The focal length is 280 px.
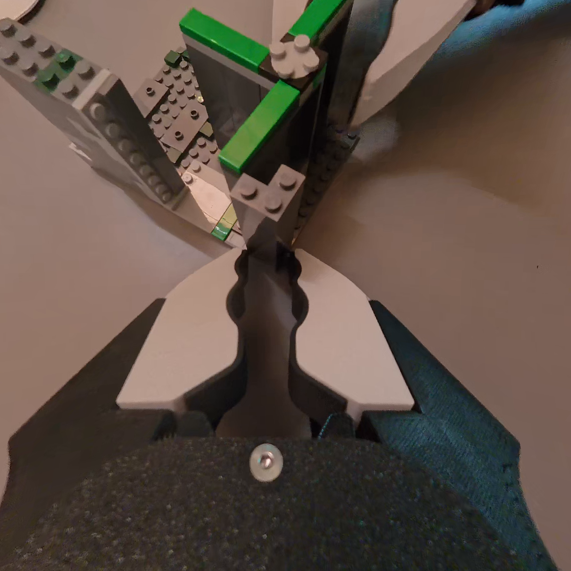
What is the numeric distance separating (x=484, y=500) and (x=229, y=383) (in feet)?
0.177

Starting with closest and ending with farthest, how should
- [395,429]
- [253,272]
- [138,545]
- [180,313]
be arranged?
[138,545]
[395,429]
[180,313]
[253,272]

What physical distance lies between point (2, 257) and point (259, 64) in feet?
0.561

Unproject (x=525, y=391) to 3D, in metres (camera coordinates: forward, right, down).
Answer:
(0.143, 0.115, 0.050)

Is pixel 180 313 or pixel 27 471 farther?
pixel 180 313

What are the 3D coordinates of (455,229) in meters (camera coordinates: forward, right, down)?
(0.156, 0.093, -0.031)

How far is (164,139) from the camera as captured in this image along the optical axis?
15.3 centimetres

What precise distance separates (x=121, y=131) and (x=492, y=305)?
0.614ft

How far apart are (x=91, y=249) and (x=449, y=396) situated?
17.3 centimetres

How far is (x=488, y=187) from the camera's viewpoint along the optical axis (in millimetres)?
160

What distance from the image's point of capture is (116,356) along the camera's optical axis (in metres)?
0.071

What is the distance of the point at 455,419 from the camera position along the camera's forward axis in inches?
2.53

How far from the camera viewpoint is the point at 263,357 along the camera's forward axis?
14.2 cm

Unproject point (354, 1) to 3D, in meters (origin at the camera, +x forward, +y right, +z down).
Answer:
(0.179, 0.046, -0.192)

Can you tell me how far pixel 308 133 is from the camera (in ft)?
0.353

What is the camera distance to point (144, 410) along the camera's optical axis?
6.1 cm

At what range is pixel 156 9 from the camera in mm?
174

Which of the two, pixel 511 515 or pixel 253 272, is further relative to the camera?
pixel 253 272

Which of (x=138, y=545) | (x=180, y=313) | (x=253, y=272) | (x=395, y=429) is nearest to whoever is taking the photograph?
(x=138, y=545)

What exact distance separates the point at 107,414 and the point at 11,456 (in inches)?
4.84

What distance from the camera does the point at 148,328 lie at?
0.262ft

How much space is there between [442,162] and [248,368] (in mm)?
159
